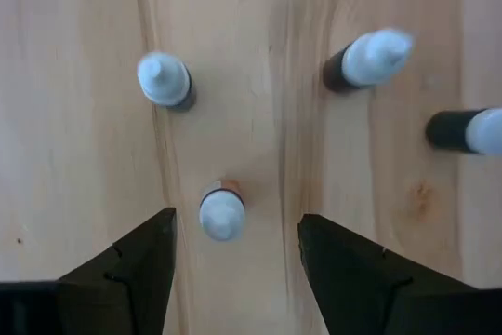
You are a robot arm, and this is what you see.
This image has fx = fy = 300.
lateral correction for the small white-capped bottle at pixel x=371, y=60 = right
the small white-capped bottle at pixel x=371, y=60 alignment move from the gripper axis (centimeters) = right: 4.2; up: 5.6
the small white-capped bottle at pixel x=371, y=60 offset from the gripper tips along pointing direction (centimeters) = 0.8
